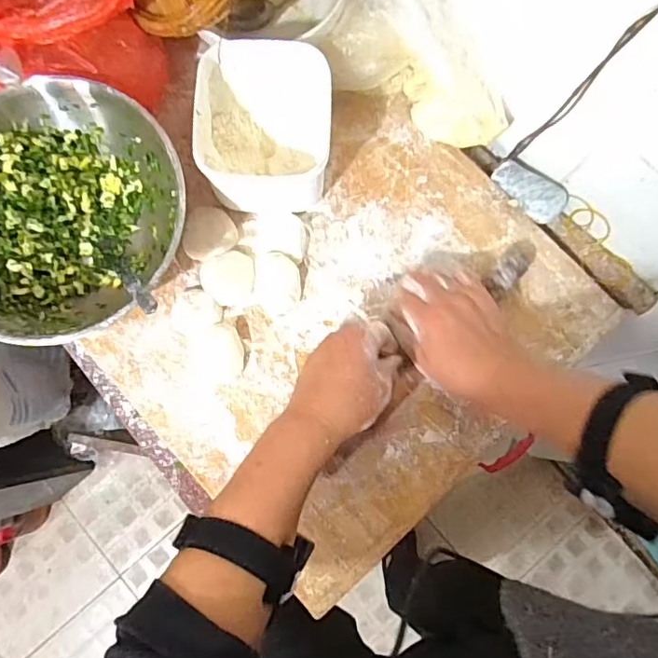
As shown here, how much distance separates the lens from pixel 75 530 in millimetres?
1177

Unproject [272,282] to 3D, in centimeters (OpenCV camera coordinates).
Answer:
(-5.3, -4.3, 49.8)

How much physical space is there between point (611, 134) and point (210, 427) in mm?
420

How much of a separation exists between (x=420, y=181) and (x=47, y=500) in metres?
1.106

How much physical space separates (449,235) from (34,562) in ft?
3.863

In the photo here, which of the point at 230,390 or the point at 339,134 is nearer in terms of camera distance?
the point at 230,390

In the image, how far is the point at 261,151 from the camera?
51.5 centimetres

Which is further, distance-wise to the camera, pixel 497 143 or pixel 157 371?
pixel 497 143

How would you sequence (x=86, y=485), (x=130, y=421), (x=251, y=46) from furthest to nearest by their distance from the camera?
(x=86, y=485) → (x=130, y=421) → (x=251, y=46)

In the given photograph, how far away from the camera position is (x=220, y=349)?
0.492 m

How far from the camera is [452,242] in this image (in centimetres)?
52.2

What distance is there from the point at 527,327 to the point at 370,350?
187mm

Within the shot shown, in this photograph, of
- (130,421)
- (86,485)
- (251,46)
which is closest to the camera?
(251,46)

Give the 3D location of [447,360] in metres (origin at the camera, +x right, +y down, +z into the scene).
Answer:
(0.098, 0.026, 0.443)

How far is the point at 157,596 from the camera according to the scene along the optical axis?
29.9 cm

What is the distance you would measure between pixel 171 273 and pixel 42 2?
24.1 centimetres

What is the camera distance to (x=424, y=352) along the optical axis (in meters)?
0.449

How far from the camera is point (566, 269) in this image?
51.7 centimetres

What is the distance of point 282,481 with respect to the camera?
1.119 feet

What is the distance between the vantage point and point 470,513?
1281 millimetres

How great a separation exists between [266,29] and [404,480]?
1.517ft

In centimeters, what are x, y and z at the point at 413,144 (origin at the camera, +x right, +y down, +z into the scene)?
(8.4, -18.3, 53.8)

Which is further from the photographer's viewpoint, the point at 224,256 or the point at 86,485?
the point at 86,485
